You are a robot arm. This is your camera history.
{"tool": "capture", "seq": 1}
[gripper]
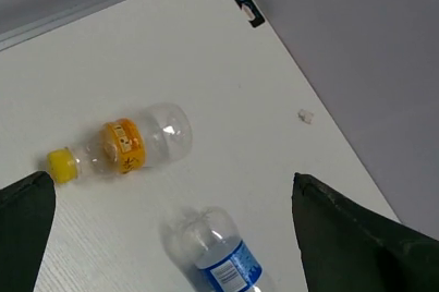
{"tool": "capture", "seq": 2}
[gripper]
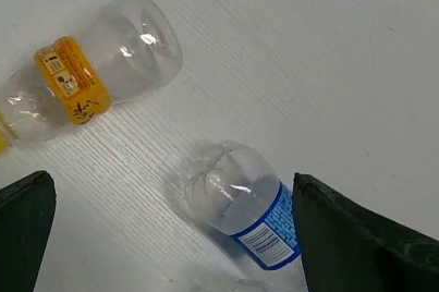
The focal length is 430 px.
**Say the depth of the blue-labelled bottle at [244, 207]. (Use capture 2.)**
approximately 29.1 centimeters

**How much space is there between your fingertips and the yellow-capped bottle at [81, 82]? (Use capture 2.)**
approximately 13.4 centimeters

